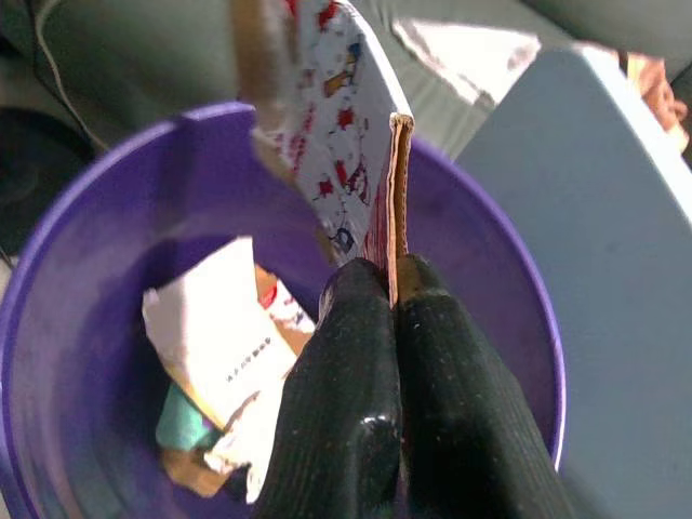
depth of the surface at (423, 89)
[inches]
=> ~21.6 inches
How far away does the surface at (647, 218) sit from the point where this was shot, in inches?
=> ~10.5 inches
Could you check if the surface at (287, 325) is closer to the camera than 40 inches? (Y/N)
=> Y
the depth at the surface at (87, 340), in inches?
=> ~10.6 inches
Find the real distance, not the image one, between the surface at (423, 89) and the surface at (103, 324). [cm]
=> ~44.6 centimeters
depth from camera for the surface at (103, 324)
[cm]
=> ~29.1 centimeters
